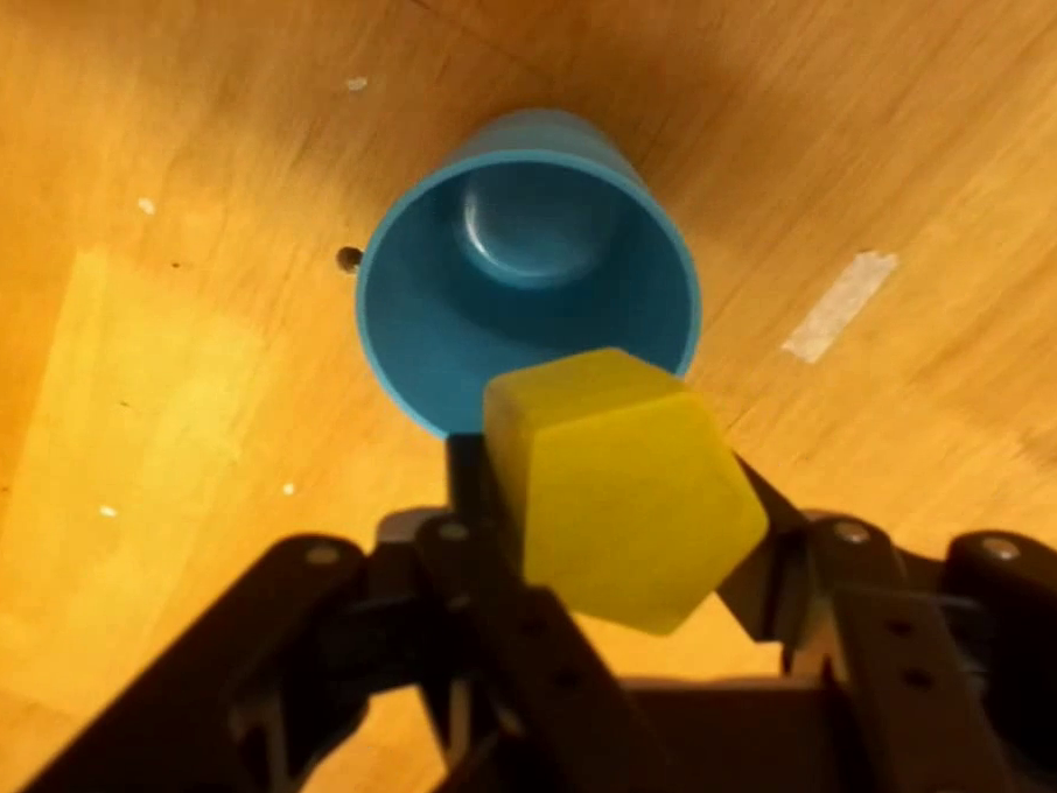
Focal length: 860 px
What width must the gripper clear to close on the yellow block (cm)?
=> 3.5 cm
